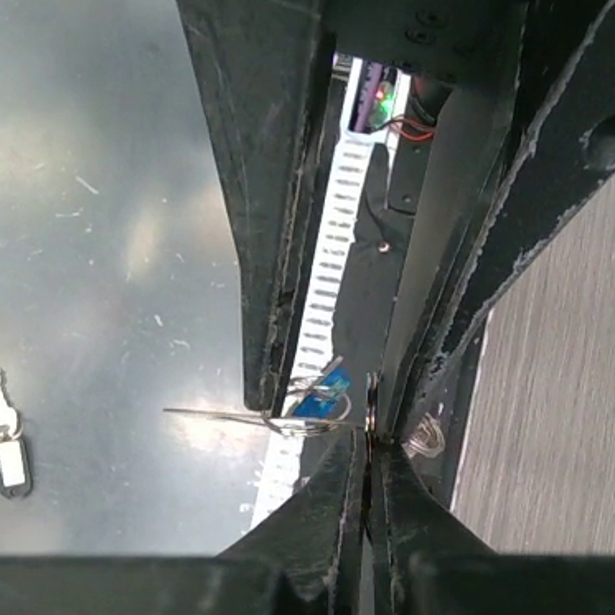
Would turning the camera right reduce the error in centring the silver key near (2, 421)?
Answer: no
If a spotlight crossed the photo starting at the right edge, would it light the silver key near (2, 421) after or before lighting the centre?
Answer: after
